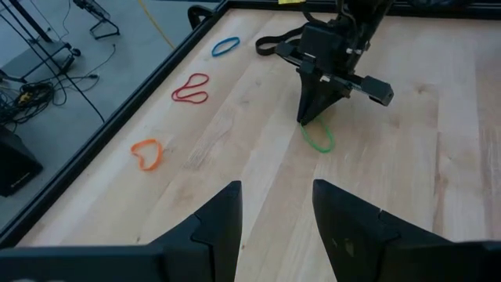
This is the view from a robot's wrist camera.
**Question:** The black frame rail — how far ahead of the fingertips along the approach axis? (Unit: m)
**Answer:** 0.204

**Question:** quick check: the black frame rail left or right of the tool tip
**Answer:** left

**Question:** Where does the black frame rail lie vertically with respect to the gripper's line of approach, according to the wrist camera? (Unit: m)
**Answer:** down: 0.149

